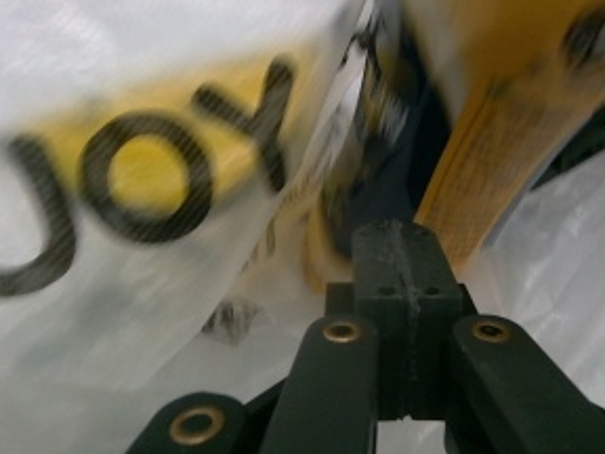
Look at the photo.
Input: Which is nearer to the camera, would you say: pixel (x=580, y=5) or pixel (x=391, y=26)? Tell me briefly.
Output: Pixel (x=580, y=5), I think.
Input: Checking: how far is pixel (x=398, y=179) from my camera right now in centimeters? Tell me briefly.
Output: Roughly 11.1 cm from the viewpoint.
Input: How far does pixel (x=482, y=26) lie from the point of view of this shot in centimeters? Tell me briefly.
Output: Somewhere near 7.4 cm.
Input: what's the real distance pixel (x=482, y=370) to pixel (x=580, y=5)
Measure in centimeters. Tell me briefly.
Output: Roughly 5.6 cm.
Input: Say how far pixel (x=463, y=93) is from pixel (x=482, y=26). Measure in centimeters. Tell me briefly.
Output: 1.3 cm
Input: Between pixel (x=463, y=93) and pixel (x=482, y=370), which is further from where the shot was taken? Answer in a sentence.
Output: The farther one is pixel (x=463, y=93).
